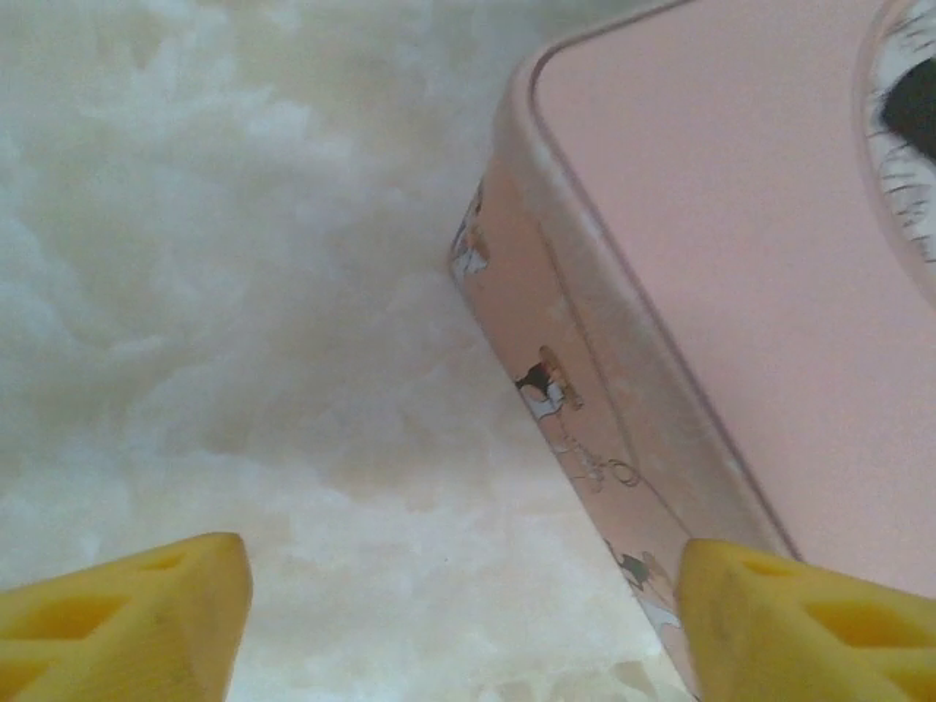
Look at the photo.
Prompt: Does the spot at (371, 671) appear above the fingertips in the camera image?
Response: no

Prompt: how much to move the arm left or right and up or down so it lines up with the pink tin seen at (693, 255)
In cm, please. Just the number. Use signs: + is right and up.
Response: [4.3, 4.2]

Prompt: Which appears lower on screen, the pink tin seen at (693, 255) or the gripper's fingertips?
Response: the gripper's fingertips

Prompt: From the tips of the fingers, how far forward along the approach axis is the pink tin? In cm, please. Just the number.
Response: 3.6

